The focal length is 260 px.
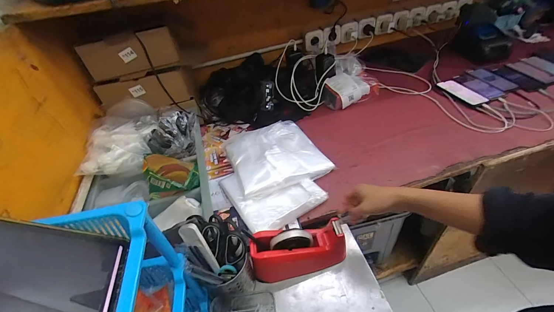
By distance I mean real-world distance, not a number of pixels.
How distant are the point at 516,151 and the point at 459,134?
0.14 m

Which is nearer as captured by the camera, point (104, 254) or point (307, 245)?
point (104, 254)

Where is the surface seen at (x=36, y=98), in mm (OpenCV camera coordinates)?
(-526, -126, 571)

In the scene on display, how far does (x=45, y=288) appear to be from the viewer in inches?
10.06

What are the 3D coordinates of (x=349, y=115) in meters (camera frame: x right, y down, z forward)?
(0.256, -0.144, 0.922)

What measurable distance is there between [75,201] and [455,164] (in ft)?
3.10

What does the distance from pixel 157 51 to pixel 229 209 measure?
534 millimetres

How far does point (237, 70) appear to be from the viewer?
3.038 ft

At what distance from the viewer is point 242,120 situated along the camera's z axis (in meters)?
0.94

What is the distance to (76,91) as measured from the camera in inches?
28.67

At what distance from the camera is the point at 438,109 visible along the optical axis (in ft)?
2.92

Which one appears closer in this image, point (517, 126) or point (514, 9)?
point (517, 126)

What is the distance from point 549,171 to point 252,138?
88.1cm

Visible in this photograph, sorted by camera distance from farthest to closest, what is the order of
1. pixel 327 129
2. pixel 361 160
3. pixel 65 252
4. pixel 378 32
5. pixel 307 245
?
1. pixel 378 32
2. pixel 327 129
3. pixel 361 160
4. pixel 307 245
5. pixel 65 252

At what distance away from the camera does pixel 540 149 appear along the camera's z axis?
719 mm

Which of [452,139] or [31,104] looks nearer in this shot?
[31,104]

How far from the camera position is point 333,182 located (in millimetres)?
701

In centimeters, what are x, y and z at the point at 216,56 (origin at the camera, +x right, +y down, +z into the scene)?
(-29.6, -49.0, 128.2)

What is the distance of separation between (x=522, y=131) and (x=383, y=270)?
708 mm

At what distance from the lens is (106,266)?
11.65 inches

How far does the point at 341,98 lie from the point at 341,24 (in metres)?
0.47

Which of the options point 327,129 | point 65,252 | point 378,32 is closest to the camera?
point 65,252

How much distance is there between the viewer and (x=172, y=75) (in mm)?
823
